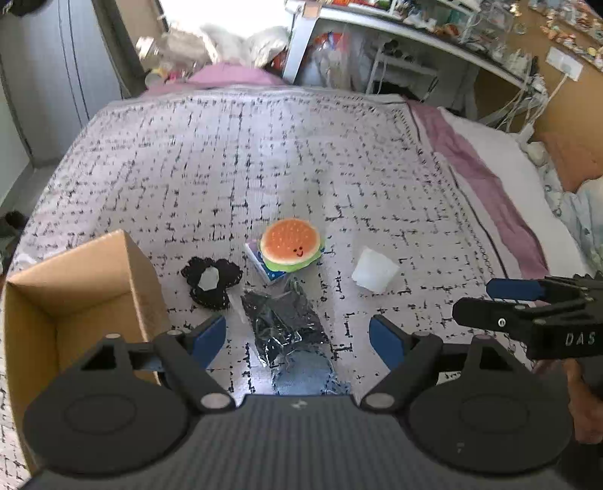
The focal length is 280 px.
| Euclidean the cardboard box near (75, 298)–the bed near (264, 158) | 329 mm |
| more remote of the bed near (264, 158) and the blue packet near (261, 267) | The bed |
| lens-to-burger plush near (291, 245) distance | 264 mm |
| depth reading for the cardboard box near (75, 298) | 224 mm |
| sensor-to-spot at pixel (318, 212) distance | 359 mm |
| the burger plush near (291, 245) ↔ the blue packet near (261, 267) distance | 42 mm |
